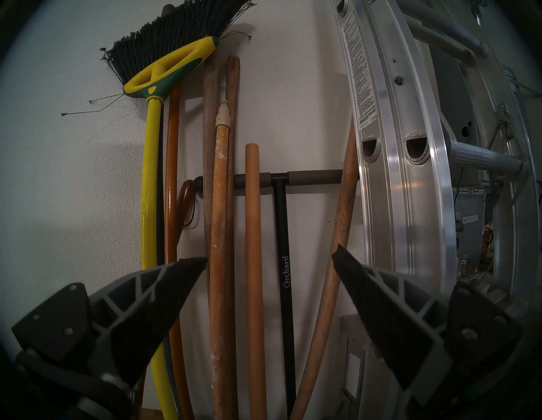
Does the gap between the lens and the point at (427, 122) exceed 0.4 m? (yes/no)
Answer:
No
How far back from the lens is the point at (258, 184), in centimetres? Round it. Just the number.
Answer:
44
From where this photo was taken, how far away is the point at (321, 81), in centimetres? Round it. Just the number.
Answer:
52
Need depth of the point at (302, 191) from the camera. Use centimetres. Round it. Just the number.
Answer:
53
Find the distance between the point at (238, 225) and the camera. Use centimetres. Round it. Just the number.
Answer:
50
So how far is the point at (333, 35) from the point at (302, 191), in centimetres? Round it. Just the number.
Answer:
46
